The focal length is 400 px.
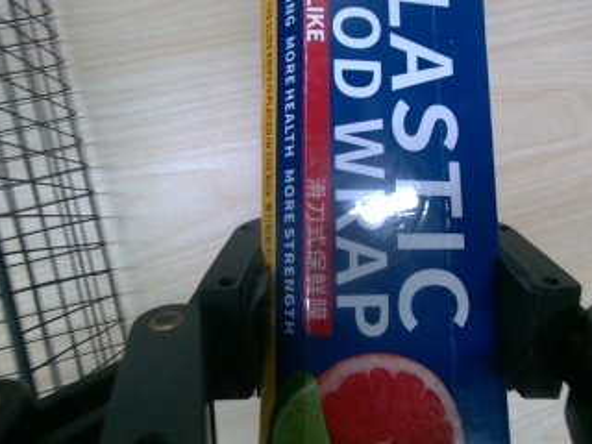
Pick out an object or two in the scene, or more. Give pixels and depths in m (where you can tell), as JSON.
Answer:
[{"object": "plastic wrap box", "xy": [385, 230], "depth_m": 0.077}, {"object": "wire basket", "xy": [15, 185]}]

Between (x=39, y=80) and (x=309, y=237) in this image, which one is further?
(x=39, y=80)

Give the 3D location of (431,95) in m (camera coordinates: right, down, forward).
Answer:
(0.029, -0.027, 0.082)

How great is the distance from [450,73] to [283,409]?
75 millimetres

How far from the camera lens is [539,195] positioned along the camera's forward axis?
21.1 cm

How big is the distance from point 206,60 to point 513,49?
6.51 inches

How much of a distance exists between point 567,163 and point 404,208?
0.189 m

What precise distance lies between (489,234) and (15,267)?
223mm

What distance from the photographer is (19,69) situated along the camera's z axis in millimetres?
209

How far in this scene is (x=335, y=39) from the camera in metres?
0.084

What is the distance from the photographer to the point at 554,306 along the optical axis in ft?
0.216

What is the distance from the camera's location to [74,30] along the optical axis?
0.685 ft

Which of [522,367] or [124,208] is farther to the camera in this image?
[124,208]

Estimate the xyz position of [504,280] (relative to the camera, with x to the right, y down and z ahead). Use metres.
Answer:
(0.041, 0.012, 0.076)

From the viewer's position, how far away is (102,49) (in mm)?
209

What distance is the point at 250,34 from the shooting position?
209 millimetres

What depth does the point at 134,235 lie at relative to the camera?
0.211 m
